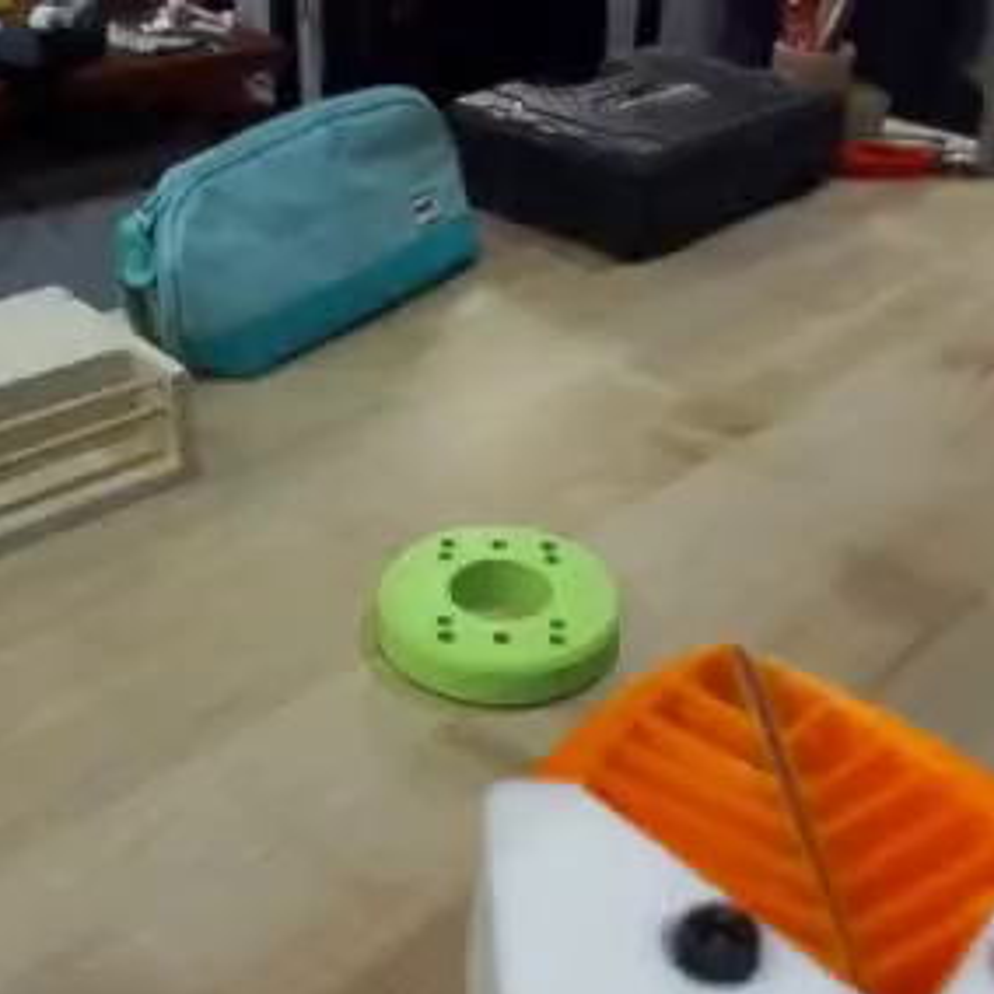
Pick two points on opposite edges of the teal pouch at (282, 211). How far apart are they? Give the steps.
Physical size ≈ 10.6 cm
Opposite edges: (243, 133), (341, 330)
Size in the image = √((341 − 243)² + (330 − 133)²) = 220 px
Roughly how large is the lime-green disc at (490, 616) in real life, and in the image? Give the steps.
Physical size ≈ 8.5 cm
Opposite edges: (376, 616), (617, 616)
Size in the image = 617 − 376 = 241 px
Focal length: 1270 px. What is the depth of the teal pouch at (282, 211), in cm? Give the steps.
Distance from the camera = focal length × physical size / size in the image = 1270 × 10.6 / 220 = 61.2 cm
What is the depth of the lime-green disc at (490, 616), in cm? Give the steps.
Distance from the camera = focal length × physical size / size in the image = 1270 × 8.5 / 241 = 44.8 cm
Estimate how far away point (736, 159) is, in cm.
78.4
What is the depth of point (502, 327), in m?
0.69
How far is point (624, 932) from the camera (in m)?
0.13
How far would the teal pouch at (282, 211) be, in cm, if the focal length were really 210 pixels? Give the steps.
Distance from the camera = focal length × physical size / size in the image = 210 × 10.6 / 220 = 10.1 cm
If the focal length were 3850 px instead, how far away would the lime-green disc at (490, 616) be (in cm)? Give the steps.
Distance from the camera = focal length × physical size / size in the image = 3850 × 8.5 / 241 = 135.8 cm
